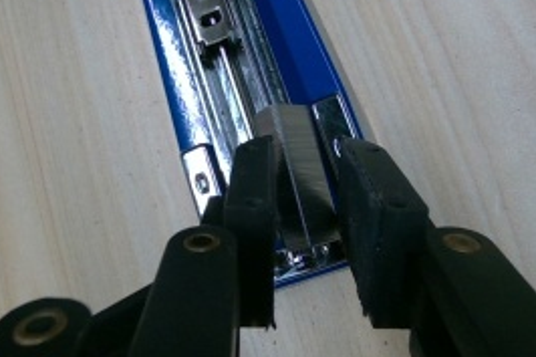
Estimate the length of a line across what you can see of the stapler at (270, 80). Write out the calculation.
Physical size ≈ 5.5 cm
Endpoints: (170, 103), (333, 66)
Size in the image = √((333 - 170)² + (103 - 66)²) = 167 px
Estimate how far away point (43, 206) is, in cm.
16.4
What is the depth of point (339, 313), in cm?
13.8
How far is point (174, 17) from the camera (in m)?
0.144
